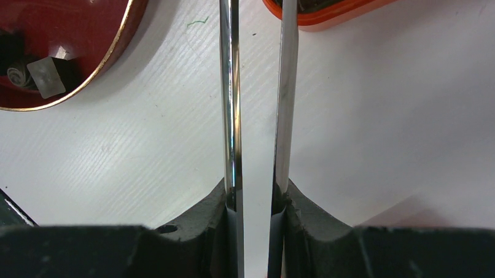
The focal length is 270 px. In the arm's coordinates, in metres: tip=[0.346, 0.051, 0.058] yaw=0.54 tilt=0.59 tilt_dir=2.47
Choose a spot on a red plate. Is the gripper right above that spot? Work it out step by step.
Red plate: pixel (81, 30)
Where the gripper would land: (273, 147)
Error right in the image: about -0.148 m
Error up in the image: about 0.084 m
Image right, in the arm's axes = (cos(yaw), sin(yaw)) = (cos(0.54), sin(0.54)) = (0.858, 0.514)
Image up, in the arm's axes = (-sin(yaw), cos(yaw)) = (-0.514, 0.858)
Move = error right * image right + error up * image up = -0.148 * (0.858, 0.514) + 0.084 * (-0.514, 0.858) = (-0.170, -0.004) m
Target = tip + move = (0.346, 0.051) + (-0.170, -0.004) = (0.176, 0.047) m
Distance to move = sqrt((-0.170)^2 + (-0.004)^2) = 0.170 m
Lined up (within 0.02 m)? 0.170 >= 0.02, so no
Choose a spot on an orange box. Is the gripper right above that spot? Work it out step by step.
Orange box: pixel (320, 16)
Where the gripper would land: (273, 147)
Error right in the image: about 0.029 m
Error up in the image: about 0.085 m
Image right, in the arm's axes = (cos(yaw), sin(yaw)) = (cos(0.54), sin(0.54)) = (0.858, 0.514)
Image up, in the arm's axes = (-sin(yaw), cos(yaw)) = (-0.514, 0.858)
Move = error right * image right + error up * image up = 0.029 * (0.858, 0.514) + 0.085 * (-0.514, 0.858) = (-0.019, 0.088) m
Target = tip + move = (0.346, 0.051) + (-0.019, 0.088) = (0.327, 0.139) m
Distance to move = sqrt((-0.019)^2 + 0.088^2) = 0.090 m
Lined up (within 0.02 m)? 0.090 >= 0.02, so no
